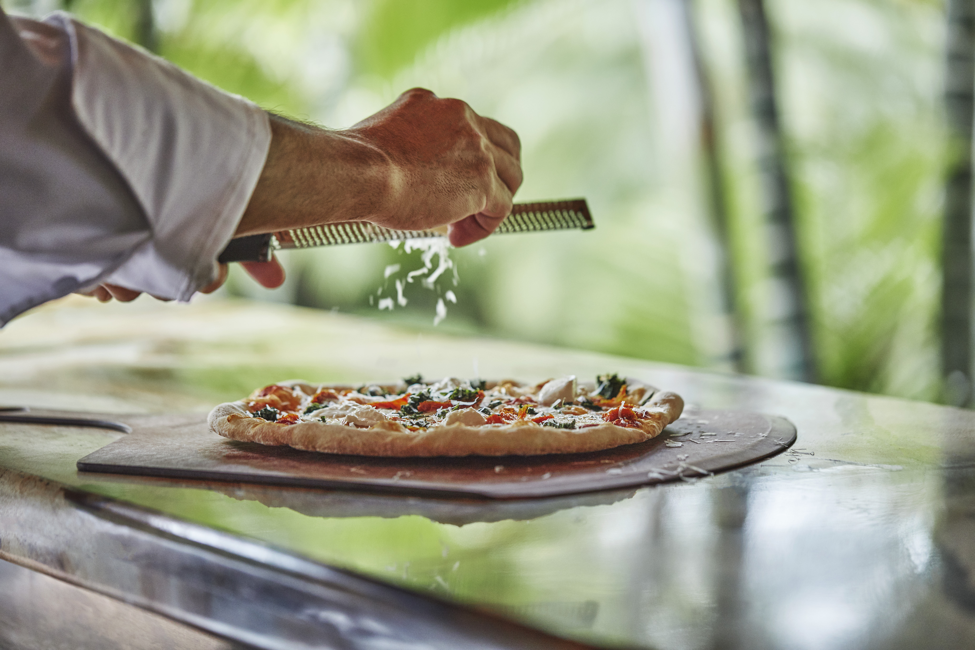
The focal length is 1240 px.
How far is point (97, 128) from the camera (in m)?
0.580
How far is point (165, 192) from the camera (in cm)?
59.9
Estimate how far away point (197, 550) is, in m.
0.573
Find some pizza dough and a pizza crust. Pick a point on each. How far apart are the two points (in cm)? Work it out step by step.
Pizza dough: at (450, 418), depth ≈ 72.9 cm
Pizza crust: at (439, 436), depth ≈ 67.7 cm
Offset in the image plane ≈ 0.7 cm
Depth offset = 72.9 - 67.7 = 5.2 cm
Total distance = sqrt(offset in the image plane^2 + depth offset^2) = sqrt(0.7^2 + 5.2^2) = 5.2 cm
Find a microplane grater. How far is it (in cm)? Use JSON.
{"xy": [379, 234], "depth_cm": 86.3}
